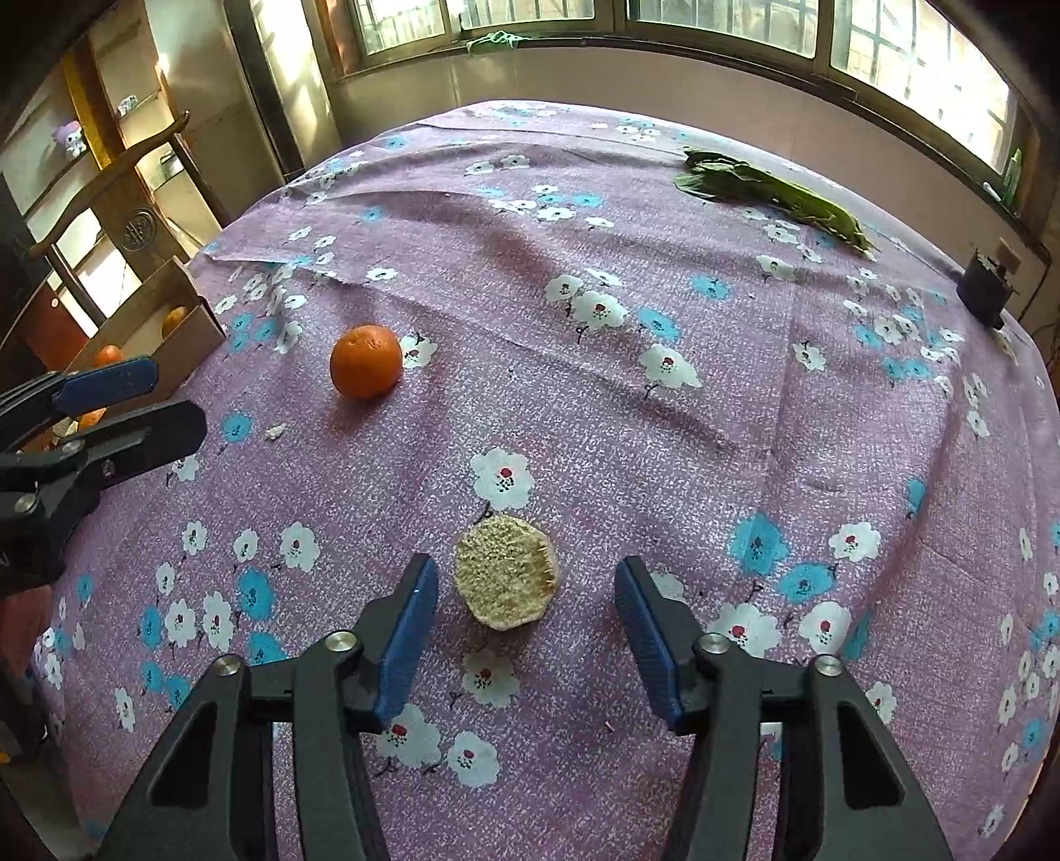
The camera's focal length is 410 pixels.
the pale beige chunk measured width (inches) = 1.2
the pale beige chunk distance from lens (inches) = 4.4
